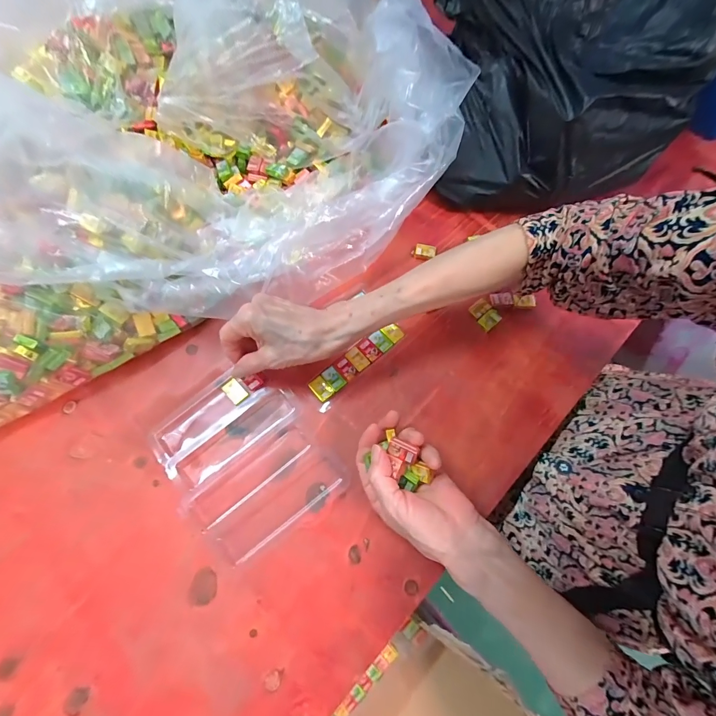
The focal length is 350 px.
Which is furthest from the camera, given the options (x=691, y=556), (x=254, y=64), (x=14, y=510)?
(x=254, y=64)

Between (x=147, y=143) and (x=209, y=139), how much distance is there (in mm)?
77

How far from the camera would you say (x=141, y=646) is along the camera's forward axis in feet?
0.968

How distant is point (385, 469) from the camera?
28.7 cm

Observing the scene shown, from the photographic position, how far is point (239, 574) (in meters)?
0.312

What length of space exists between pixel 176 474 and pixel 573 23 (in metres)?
0.655

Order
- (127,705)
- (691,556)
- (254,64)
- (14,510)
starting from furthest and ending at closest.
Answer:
(254,64)
(14,510)
(127,705)
(691,556)

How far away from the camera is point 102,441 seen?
1.165 ft

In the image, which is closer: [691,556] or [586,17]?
[691,556]

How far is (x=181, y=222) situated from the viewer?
0.394 metres

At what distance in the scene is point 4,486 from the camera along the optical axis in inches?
13.29

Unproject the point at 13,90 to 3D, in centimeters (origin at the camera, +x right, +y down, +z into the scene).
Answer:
(-32.2, -24.9, 32.3)

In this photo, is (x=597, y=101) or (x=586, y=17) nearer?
(x=597, y=101)

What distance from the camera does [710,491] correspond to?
0.817 feet

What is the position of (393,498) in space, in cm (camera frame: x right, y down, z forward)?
(2.8, 11.2, 27.6)

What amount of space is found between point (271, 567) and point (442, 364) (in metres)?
0.262

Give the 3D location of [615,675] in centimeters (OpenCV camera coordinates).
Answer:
(19.5, 24.0, 26.2)

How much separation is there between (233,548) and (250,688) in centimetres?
10.5

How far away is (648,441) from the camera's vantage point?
330mm

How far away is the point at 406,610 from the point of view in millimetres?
303

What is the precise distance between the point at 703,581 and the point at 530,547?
17.2cm

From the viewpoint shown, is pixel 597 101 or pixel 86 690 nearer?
pixel 86 690

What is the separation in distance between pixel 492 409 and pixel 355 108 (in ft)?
1.241
